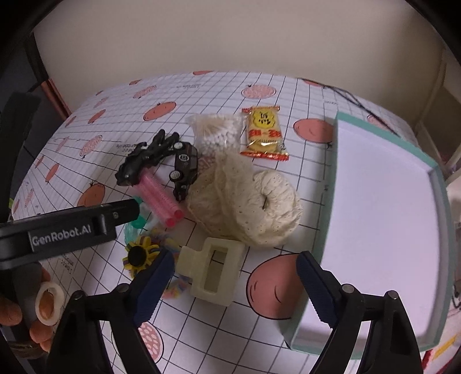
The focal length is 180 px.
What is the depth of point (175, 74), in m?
0.411
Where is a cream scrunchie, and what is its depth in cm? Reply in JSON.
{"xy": [258, 209], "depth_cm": 13.7}
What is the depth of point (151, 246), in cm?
12.7
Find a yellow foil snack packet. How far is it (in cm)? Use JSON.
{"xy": [264, 135], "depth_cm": 19.6}
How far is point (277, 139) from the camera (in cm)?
19.3
